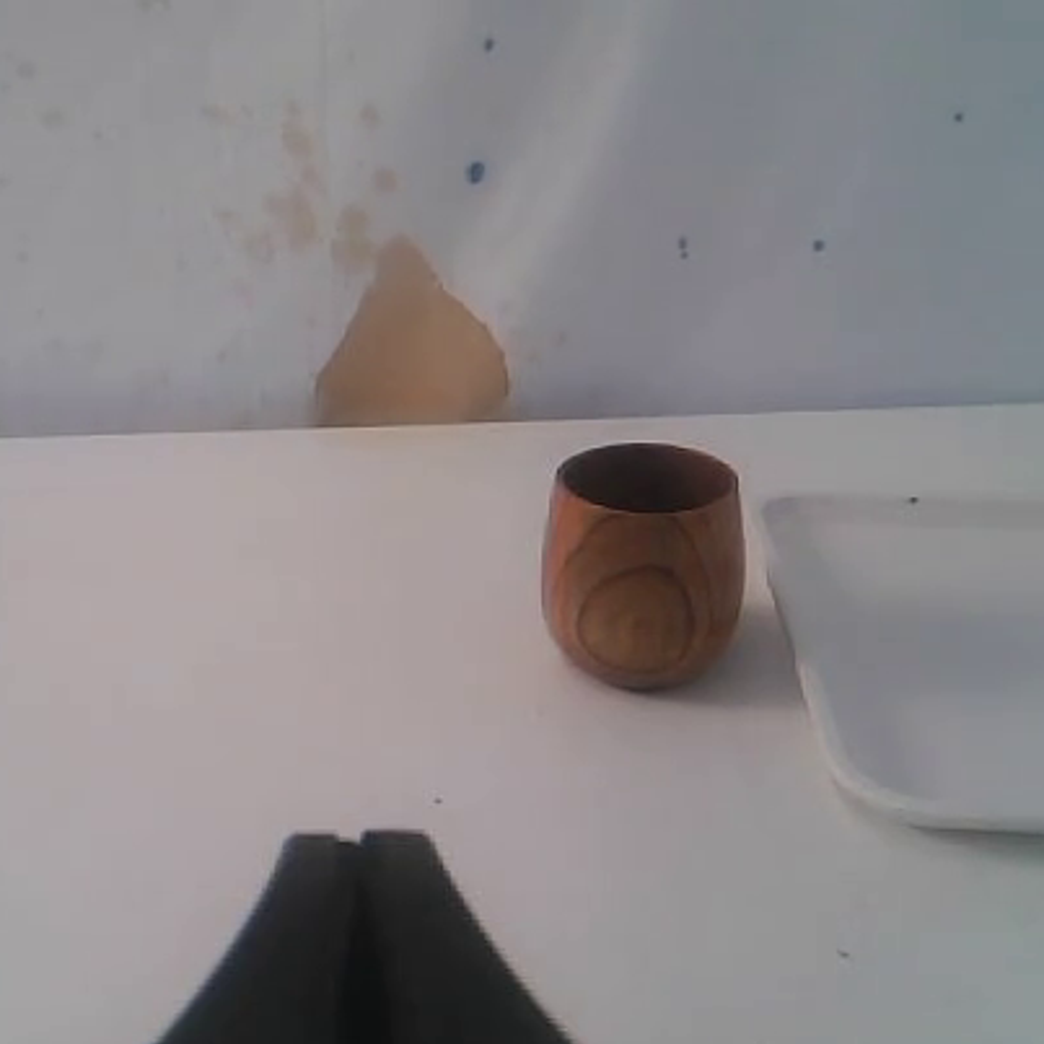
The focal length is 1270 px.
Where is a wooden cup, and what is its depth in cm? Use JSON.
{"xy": [643, 563], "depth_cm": 45.3}
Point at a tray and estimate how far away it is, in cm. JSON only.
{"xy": [988, 672], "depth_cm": 47.9}
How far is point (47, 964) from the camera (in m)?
0.368
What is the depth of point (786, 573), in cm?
54.4
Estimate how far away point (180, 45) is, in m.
0.674
